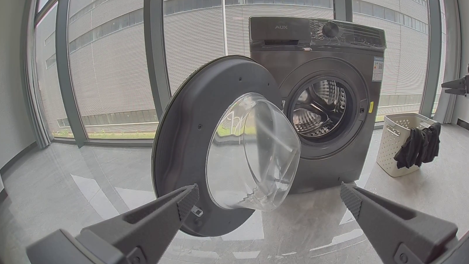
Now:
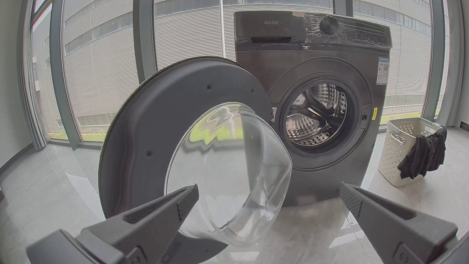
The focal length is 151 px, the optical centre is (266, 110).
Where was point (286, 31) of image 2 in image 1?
[293, 35]
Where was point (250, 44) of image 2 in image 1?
[263, 45]
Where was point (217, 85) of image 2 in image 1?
[245, 78]
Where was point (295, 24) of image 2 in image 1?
[302, 29]
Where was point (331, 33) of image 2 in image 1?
[332, 37]
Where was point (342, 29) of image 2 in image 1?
[341, 33]
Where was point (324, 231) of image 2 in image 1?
[327, 215]
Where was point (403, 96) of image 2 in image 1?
[403, 95]
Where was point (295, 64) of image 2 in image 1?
[301, 63]
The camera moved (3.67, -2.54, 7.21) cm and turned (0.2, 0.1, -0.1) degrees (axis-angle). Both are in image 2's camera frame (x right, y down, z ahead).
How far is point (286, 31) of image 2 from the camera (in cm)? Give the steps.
In image 1: (293, 35)
Lens distortion: too large to triangulate
Depth by eye ≈ 41.4 cm
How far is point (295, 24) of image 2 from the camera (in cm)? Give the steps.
In image 1: (302, 29)
Lens distortion: too large to triangulate
Depth by eye ≈ 41.4 cm
